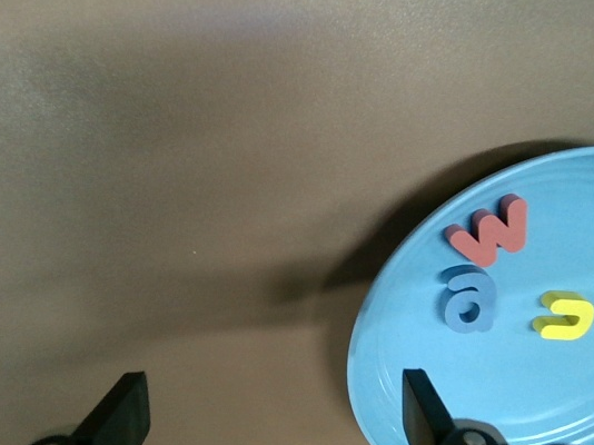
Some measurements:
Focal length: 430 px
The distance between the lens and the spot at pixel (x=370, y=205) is 19 centimeters.
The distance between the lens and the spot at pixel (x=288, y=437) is 24 centimeters.
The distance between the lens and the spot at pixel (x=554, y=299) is 20 centimeters.
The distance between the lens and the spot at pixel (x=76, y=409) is 23 centimeters.
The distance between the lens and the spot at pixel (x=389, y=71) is 17 centimeters.
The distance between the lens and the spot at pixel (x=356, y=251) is 20 centimeters.
